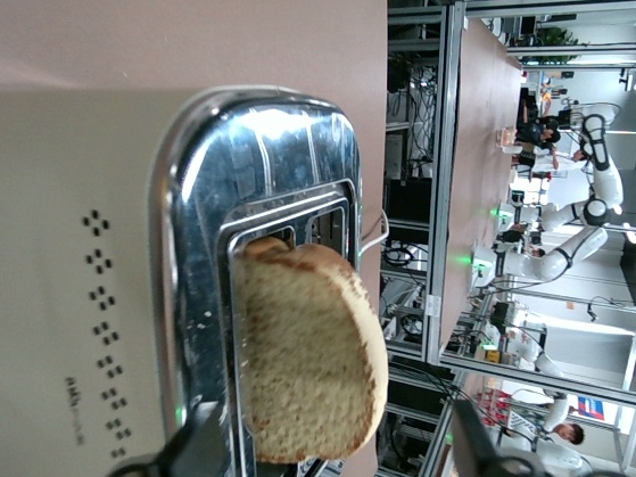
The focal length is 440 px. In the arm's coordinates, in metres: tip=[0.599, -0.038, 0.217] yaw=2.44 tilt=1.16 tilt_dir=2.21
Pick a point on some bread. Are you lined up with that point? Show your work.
Bread: pixel (310, 361)
Spot straight below the gripper: (248, 386)
Error right in the picture: about 0.016 m
Error up in the picture: about 0.007 m
Picture right, in the arm's axes = (cos(yaw), sin(yaw)) = (cos(2.44), sin(2.44)) = (-0.764, 0.645)
Picture up, in the arm's axes = (-sin(yaw), cos(yaw)) = (-0.645, -0.764)
Move = error right * picture right + error up * picture up = 0.016 * (-0.764, 0.645) + 0.007 * (-0.645, -0.764) = (-0.017, 0.005) m
New position = tip + move = (0.599, -0.038) + (-0.017, 0.005) = (0.582, -0.033) m
Length of the move = sqrt((-0.017)^2 + 0.005^2) = 0.018 m
Lined up (within 0.02 m)? 0.018 < 0.02, so yes
